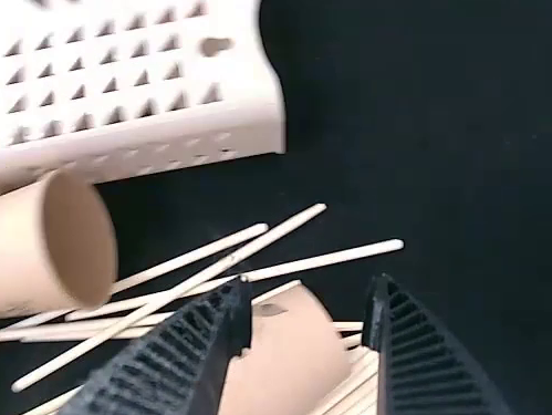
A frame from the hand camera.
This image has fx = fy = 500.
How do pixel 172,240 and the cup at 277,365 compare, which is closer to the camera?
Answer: The cup at 277,365
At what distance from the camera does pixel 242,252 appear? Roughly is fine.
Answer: ~12 inches
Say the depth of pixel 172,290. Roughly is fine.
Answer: ~11 inches
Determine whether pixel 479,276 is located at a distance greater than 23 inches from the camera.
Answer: No
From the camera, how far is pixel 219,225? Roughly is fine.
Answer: ~12 inches
